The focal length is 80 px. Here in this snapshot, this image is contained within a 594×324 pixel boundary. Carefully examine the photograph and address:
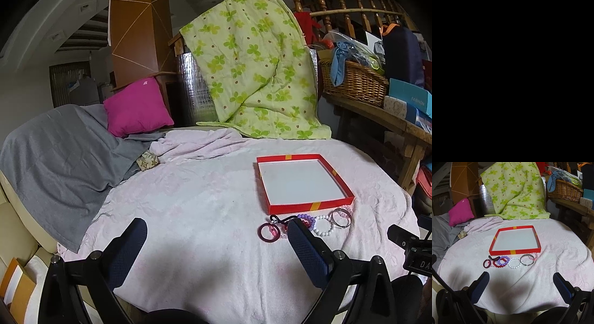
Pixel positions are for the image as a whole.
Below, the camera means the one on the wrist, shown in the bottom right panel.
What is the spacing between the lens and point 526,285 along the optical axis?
0.249 m

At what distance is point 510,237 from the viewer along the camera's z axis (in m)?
0.505

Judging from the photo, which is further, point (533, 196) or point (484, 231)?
point (533, 196)

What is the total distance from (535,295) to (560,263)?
0.604 feet

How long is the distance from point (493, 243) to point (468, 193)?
97.8 cm

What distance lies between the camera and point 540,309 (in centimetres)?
18.5

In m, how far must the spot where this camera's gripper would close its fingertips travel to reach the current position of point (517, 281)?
0.174

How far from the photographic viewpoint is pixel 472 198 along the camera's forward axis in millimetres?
898

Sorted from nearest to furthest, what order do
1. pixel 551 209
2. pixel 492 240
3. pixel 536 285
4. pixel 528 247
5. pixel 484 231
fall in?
pixel 536 285 → pixel 528 247 → pixel 492 240 → pixel 484 231 → pixel 551 209

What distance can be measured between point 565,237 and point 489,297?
56.7 cm

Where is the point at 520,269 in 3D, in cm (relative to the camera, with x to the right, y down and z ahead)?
(3.2, 11.3, 30.7)

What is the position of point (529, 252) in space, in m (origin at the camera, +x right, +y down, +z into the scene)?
(0.080, 0.044, 0.367)

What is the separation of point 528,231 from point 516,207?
1.854ft

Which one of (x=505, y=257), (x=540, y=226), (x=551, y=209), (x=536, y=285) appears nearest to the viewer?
(x=536, y=285)

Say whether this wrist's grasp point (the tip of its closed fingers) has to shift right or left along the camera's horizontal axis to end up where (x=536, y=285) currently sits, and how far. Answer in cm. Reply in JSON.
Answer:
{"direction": "right", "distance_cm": 6.8}

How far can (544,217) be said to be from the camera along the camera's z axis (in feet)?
2.540

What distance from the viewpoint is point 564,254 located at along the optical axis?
32.9cm

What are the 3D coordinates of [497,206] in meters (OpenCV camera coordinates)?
(-0.235, -0.525, 1.003)

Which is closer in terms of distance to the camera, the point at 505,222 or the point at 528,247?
the point at 528,247

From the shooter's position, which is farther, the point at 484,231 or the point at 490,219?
the point at 490,219

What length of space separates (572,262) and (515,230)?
44.2 centimetres

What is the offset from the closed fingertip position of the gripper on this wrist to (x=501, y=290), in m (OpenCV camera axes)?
(-0.061, 0.130, 0.125)

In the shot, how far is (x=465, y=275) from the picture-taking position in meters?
0.319

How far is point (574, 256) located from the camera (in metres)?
0.304

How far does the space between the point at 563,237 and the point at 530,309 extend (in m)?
0.474

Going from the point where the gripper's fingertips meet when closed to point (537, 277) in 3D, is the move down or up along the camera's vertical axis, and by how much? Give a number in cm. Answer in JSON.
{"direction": "down", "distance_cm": 8.6}

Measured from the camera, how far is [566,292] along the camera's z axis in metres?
0.055
